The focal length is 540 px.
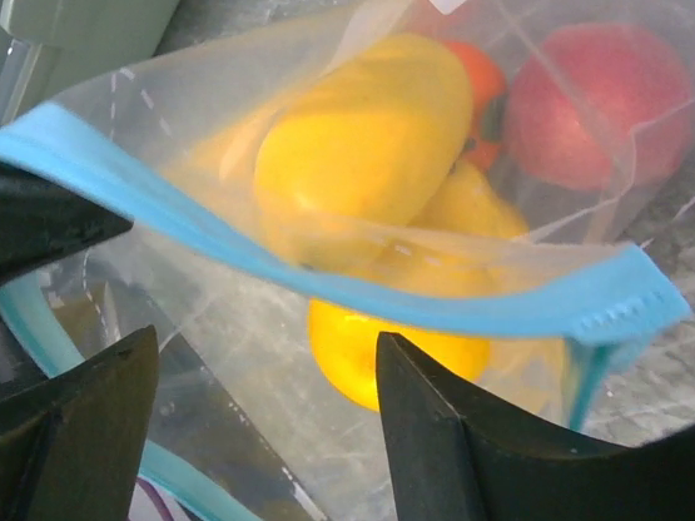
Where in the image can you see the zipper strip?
(376, 294)

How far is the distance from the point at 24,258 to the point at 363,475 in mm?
315

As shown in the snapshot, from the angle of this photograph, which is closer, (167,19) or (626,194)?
(626,194)

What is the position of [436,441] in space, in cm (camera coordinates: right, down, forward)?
(1.4, 2.9, 8.9)

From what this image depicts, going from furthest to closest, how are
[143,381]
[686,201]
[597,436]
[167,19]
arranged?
[167,19] > [597,436] > [686,201] > [143,381]

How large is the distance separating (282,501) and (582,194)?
29.9cm

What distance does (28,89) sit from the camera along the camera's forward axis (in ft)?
1.113

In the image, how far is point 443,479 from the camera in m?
0.085

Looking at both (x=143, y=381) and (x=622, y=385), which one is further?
(x=622, y=385)

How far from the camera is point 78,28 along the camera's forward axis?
0.335 metres

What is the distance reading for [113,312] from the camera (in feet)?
1.448

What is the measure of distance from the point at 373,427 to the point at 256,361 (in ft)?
0.335

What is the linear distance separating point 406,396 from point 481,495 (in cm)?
4.1

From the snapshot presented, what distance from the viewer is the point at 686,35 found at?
0.891ft

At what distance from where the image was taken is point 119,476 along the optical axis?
0.107 m

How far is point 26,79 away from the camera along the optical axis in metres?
0.334

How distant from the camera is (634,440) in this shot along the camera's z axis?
0.976 ft

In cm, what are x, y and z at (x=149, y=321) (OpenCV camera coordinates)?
(-16.9, 5.2, 44.7)
